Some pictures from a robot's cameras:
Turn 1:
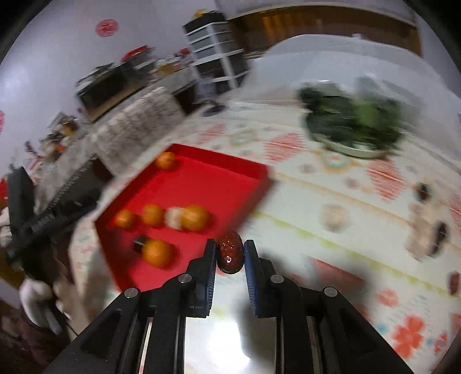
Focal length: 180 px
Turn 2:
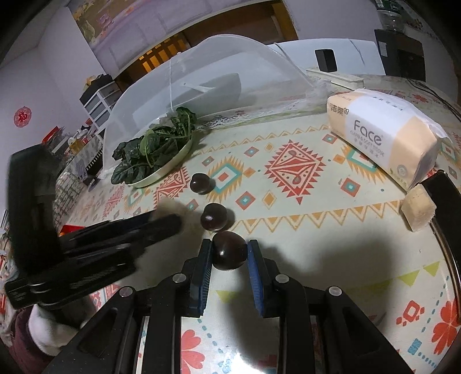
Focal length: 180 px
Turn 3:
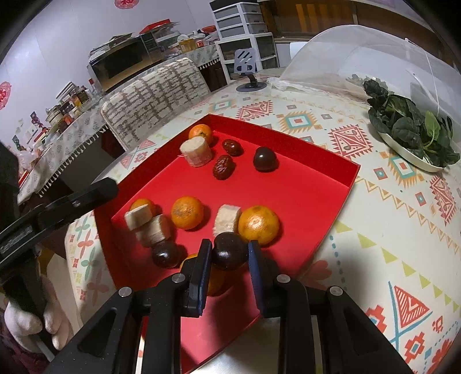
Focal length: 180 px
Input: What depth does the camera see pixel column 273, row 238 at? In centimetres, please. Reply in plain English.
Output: Looks like 13.6 centimeters.
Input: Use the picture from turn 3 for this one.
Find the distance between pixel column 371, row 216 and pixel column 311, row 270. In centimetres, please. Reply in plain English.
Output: Approximately 8.6 centimeters.
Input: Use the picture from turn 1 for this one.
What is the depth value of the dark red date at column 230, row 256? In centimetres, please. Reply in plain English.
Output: The dark red date at column 230, row 256 sits about 11.0 centimeters away.
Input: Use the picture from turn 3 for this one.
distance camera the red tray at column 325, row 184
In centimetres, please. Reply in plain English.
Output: Estimated at 16.7 centimeters.
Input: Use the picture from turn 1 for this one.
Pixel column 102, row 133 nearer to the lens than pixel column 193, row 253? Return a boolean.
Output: false
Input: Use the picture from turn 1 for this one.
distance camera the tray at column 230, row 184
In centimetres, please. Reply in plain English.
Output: Looks like 25.8 centimeters.
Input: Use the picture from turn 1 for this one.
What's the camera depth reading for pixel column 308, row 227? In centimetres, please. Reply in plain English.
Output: Roughly 18.2 centimeters.
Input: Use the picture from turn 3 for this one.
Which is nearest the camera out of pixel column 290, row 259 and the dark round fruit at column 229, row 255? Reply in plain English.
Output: The dark round fruit at column 229, row 255 is nearer.
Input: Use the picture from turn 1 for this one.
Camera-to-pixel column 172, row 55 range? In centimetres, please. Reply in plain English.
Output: I'd say 121.8 centimeters.
